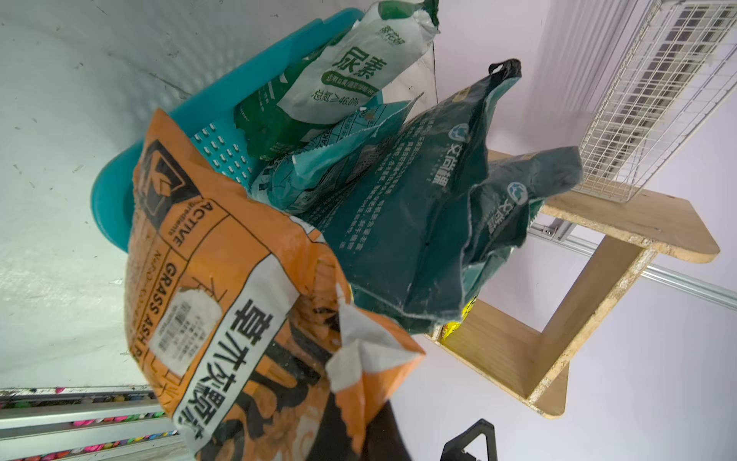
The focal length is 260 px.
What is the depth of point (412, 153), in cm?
19.8
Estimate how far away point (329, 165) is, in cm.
19.4
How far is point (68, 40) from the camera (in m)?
0.176
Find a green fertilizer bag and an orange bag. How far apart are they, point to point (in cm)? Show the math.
Green fertilizer bag: pixel (426, 224), depth ≈ 14.4 cm
Orange bag: pixel (275, 368), depth ≈ 9.3 cm
Offset across the image ≈ 8.2 cm
Depth offset = 14.4 - 9.3 = 5.1 cm
Total distance = sqrt(offset across the image^2 + depth offset^2) = sqrt(8.2^2 + 5.1^2) = 9.7 cm
